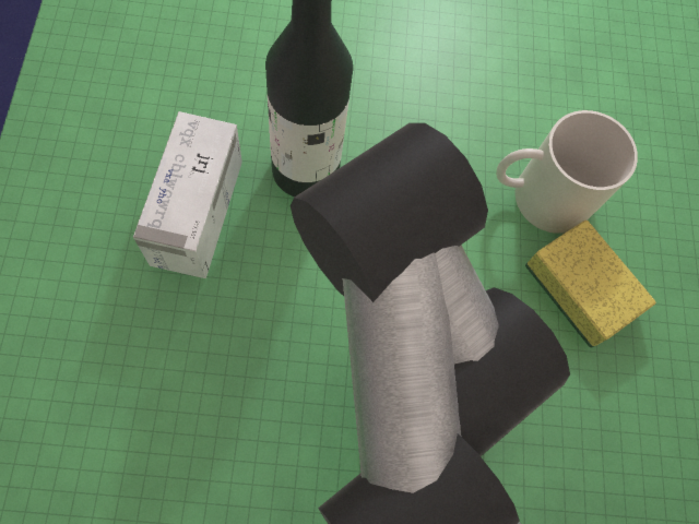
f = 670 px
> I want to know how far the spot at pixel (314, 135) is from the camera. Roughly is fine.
61 cm
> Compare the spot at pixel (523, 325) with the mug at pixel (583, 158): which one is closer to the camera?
The spot at pixel (523, 325)
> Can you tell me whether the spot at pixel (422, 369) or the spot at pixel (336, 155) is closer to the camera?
The spot at pixel (422, 369)
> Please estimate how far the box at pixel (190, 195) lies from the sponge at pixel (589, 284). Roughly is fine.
41 cm
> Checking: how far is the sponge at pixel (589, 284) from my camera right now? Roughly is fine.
68 cm
